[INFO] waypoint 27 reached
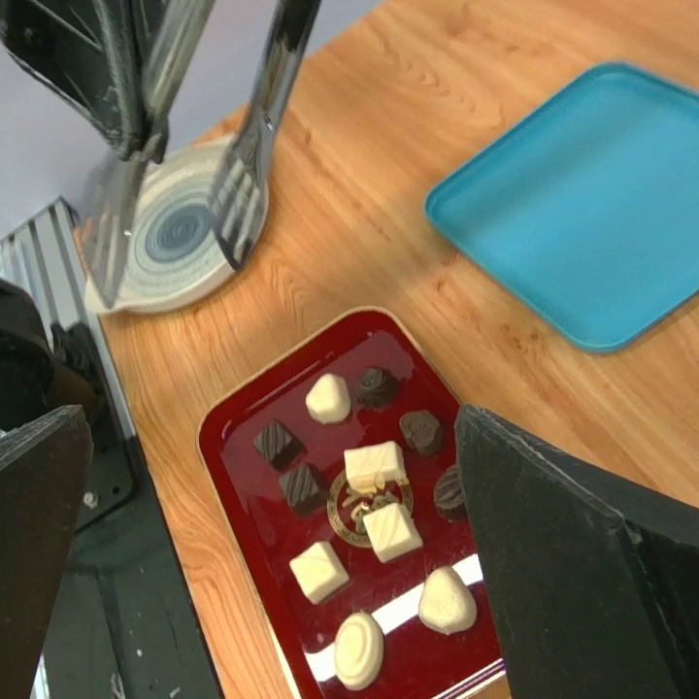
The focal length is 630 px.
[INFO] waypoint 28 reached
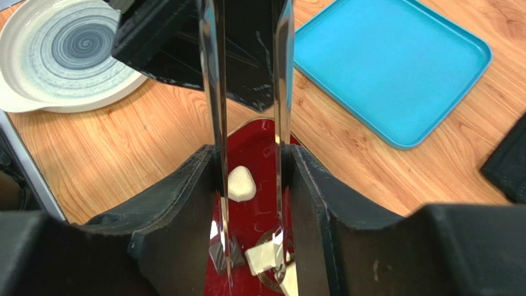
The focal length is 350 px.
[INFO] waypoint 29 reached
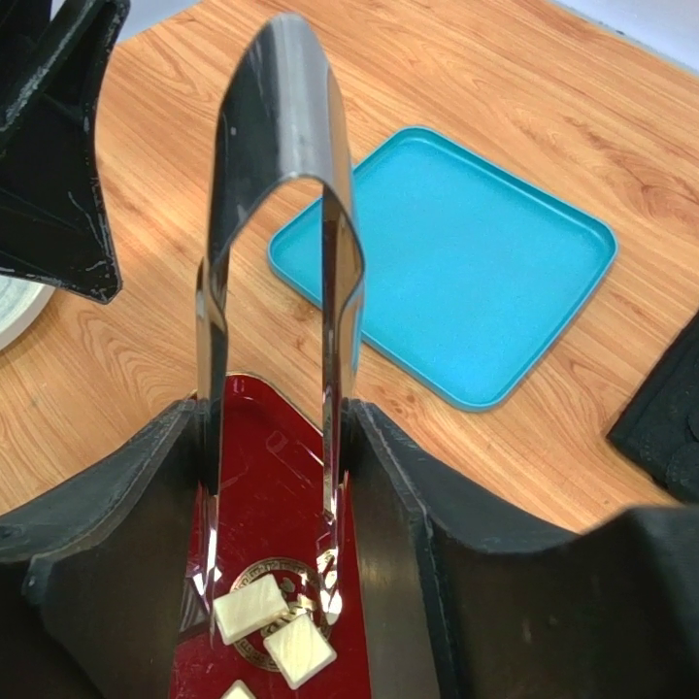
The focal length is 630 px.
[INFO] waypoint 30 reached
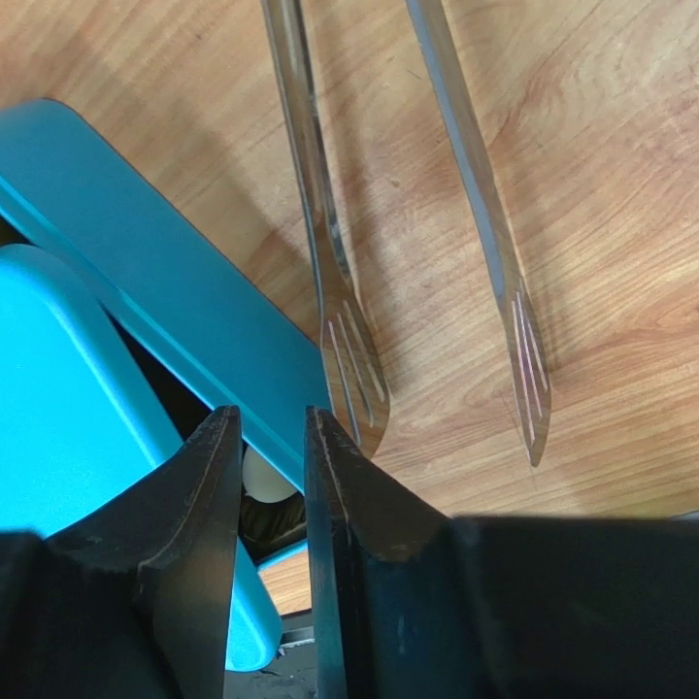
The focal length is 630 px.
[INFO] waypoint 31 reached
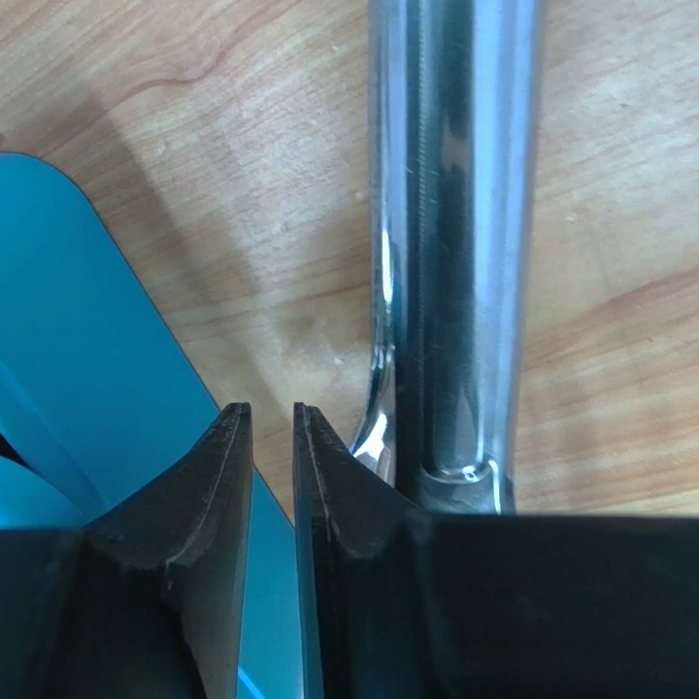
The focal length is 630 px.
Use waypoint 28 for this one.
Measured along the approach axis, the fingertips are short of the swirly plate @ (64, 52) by 22.8 centimeters.
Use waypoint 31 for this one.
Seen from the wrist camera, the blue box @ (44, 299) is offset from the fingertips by 4.9 centimeters to the left.
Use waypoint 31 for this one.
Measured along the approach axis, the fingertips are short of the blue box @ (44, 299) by 1.3 centimeters.
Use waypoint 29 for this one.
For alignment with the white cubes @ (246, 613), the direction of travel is left.
